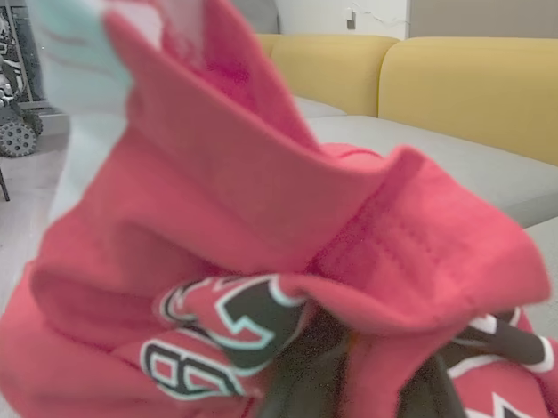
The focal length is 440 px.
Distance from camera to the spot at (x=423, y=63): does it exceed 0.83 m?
Yes.
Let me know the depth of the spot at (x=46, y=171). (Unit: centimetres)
255.6 cm from the camera.
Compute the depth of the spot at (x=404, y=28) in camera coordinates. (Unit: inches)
About 85.7 in from the camera.
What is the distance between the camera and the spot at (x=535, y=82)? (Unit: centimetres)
It's 119.8 cm away.
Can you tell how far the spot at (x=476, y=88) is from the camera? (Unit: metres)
About 1.421 m from the camera.
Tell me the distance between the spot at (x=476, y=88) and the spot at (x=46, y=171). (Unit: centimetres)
I'd say 220.5 cm.
